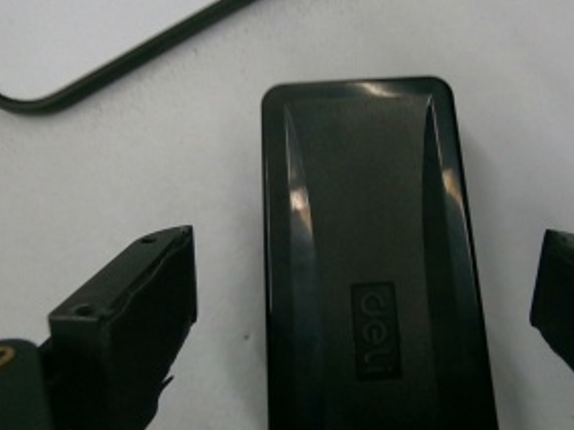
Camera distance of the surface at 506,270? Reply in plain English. The surface at 506,270 sits 0.124 m from the camera.
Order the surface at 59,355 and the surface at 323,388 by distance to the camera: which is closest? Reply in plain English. Weighing the surface at 59,355 against the surface at 323,388 for camera distance, the nearer is the surface at 59,355.
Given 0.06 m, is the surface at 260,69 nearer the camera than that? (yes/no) No.
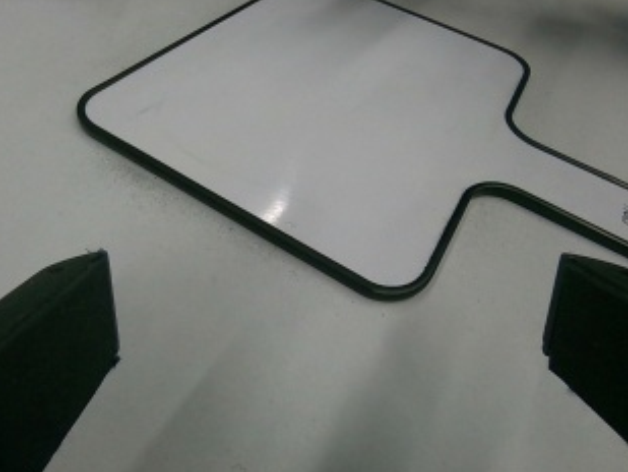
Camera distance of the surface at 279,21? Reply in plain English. The surface at 279,21 sits 0.253 m from the camera.
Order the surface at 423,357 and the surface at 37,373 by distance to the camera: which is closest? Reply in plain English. Weighing the surface at 423,357 against the surface at 37,373 for camera distance, the nearer is the surface at 37,373.
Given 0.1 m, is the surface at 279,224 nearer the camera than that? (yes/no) No.
